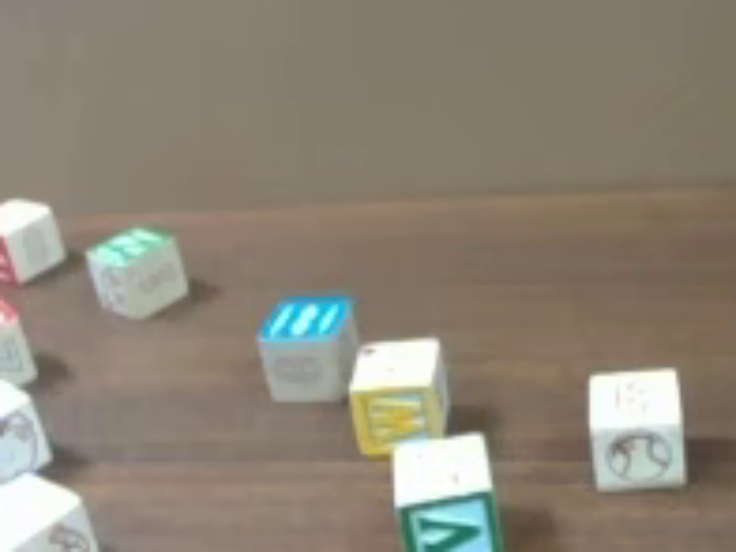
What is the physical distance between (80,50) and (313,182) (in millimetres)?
136

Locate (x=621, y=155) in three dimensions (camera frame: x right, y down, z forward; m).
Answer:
(0.130, -0.062, 0.612)

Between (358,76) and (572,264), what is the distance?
158mm

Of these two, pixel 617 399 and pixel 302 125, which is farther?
pixel 302 125

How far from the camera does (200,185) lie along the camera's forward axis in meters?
0.683

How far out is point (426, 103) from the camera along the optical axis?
626 mm

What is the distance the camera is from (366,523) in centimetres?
41.4

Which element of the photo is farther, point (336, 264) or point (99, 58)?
point (99, 58)

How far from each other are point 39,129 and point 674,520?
439mm

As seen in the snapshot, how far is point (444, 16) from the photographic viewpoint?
1.972ft

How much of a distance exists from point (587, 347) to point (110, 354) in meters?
0.208

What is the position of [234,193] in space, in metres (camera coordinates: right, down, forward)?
(-0.068, -0.045, 0.681)

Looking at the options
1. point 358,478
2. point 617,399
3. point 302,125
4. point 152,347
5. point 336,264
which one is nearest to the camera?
point 617,399

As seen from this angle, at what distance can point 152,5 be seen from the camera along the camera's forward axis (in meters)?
0.639

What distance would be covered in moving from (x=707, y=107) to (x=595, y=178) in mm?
70

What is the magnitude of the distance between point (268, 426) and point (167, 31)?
25.3 centimetres

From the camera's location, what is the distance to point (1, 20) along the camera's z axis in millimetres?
665

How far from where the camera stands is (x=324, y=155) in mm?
656

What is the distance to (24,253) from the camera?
636 millimetres

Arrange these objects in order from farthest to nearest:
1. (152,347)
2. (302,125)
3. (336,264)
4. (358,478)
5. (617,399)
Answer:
(302,125) → (336,264) → (152,347) → (358,478) → (617,399)

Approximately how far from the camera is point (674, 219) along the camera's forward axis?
22.59 inches

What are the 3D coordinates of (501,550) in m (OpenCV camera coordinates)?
(0.043, 0.086, 0.388)
